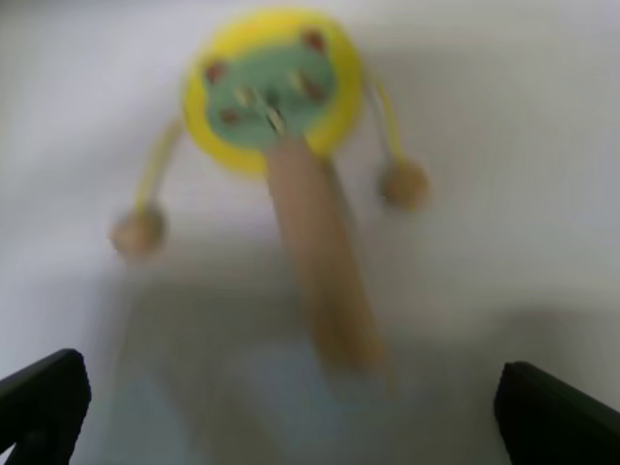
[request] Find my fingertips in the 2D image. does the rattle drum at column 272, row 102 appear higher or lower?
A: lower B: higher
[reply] B: higher
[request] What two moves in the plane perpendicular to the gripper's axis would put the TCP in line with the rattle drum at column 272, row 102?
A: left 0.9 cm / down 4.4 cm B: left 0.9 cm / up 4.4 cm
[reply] B: left 0.9 cm / up 4.4 cm
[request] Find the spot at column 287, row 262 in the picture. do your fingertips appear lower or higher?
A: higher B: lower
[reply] B: lower
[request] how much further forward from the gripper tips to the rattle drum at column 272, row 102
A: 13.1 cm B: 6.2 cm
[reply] B: 6.2 cm
